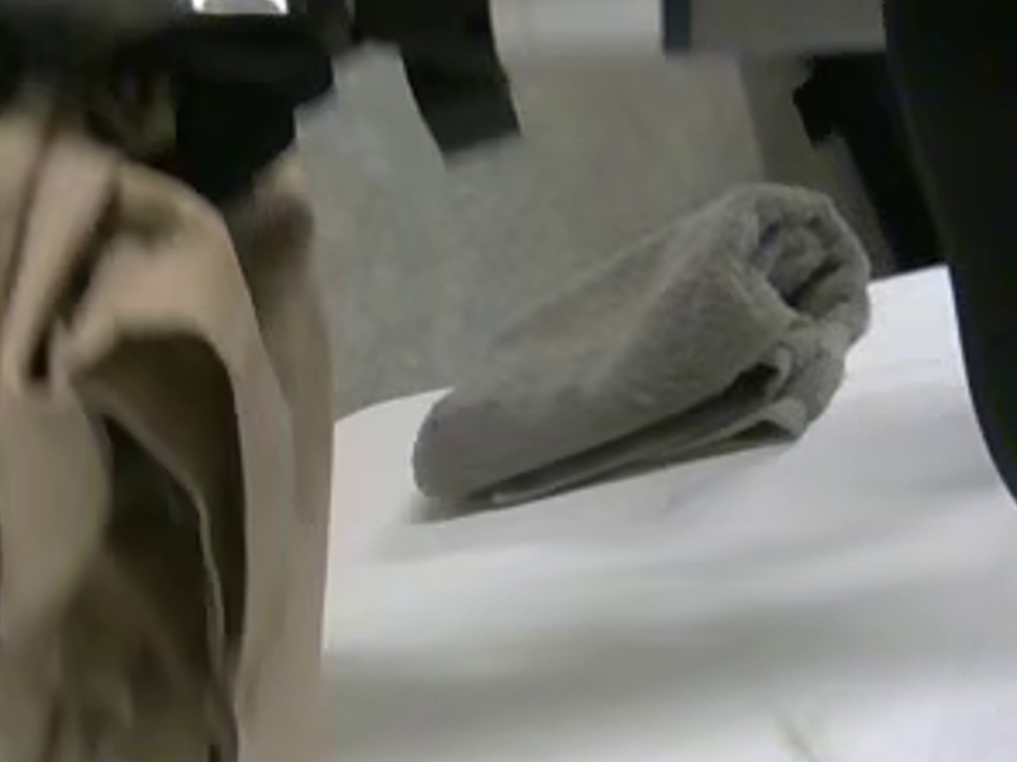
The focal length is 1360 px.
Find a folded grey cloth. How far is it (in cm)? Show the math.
Position in the image: (663, 343)
Endpoints: (588, 281), (693, 459)
Span in pixels = √((693 - 588)² + (459 - 281)²) = 207 px
Physical span ≈ 9.8 cm
Depth = focal length × physical span / span in pixels = 1360 × 9.8 / 207 = 64.4 cm
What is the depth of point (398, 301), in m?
1.12
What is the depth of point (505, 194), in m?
1.26
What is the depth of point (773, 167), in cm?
173.7
